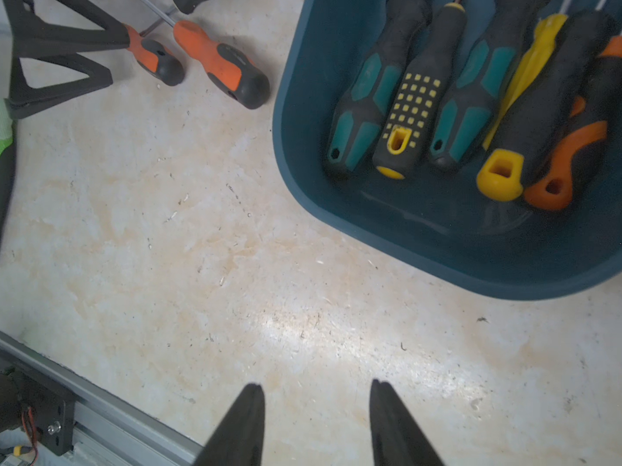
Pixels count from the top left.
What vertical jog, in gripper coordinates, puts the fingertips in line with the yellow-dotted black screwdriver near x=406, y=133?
5.5 cm up

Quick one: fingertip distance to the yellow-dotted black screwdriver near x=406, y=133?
12.8 cm

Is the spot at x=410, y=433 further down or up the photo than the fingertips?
Down

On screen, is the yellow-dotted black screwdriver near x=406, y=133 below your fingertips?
No

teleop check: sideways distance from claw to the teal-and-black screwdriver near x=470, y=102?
7.7 cm right

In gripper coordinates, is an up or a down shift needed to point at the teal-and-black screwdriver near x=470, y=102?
Up

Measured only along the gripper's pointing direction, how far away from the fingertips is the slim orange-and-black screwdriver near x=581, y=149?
7.6 cm

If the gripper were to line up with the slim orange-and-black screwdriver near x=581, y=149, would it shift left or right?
Right

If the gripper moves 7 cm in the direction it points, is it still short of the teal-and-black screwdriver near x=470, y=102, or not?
Yes

